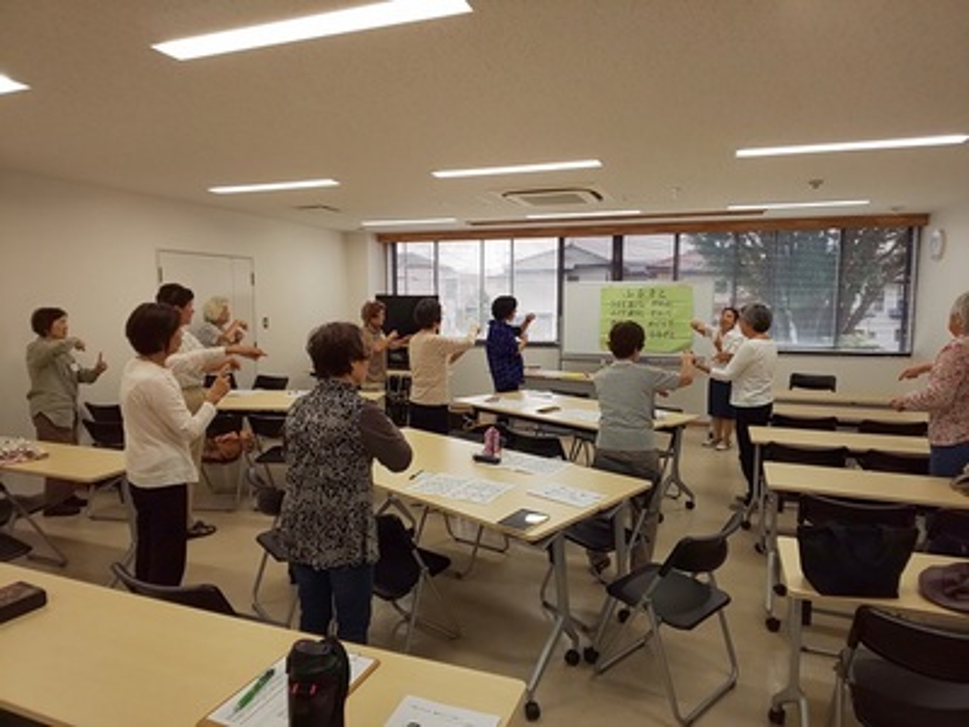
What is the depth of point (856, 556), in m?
1.770
